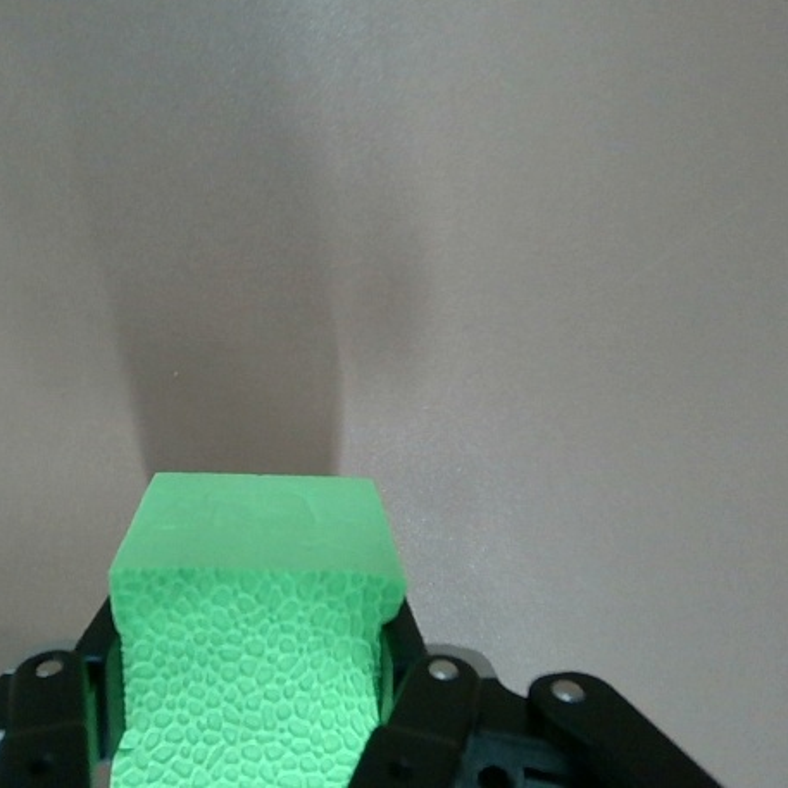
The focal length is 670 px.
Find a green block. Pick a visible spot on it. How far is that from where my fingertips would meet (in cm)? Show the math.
Where the fingertips would meet: pixel (260, 633), depth ≈ 16.4 cm
Green block: pixel (256, 585), depth ≈ 12.8 cm
Ahead = object depth - fingertip depth = 12.8 - 16.4 = -3.6 cm
Right of the fingertips ≈ 0.2 cm
Down from the fingertips ≈ -2.3 cm
Total distance = sqrt(ahead^2 + right^2 + down^2) = sqrt((-3.6)^2 + 0.2^2 + (-2.3)^2) = 4.3 cm
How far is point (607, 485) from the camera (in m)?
0.226
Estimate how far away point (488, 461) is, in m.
0.226
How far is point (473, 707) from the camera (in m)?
0.106
